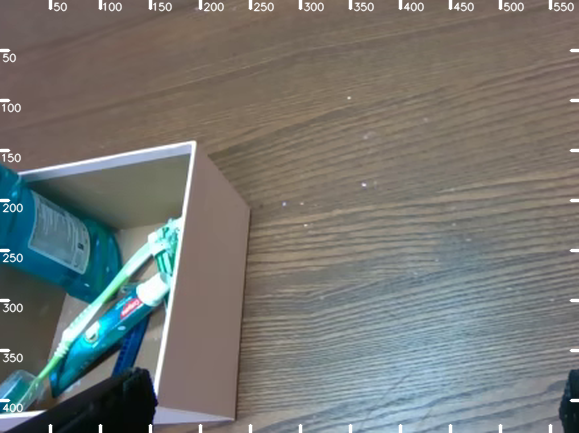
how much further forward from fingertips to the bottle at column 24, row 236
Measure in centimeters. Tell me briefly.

20.9 centimeters.

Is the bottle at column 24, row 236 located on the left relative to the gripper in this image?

yes

